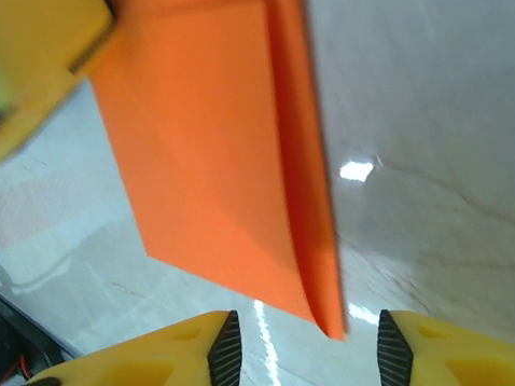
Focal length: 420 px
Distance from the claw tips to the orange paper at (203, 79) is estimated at 6.7 centimeters.
